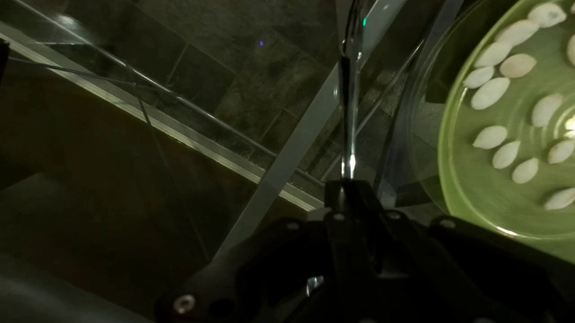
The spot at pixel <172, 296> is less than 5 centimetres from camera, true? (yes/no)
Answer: no
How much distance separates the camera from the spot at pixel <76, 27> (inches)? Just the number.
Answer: 34.1
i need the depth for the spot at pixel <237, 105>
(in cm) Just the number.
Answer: 93.1
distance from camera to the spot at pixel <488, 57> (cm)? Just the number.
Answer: 17.7
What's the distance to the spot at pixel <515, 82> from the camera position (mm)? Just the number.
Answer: 186
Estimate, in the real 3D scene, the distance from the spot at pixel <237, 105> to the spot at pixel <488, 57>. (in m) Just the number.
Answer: 0.803
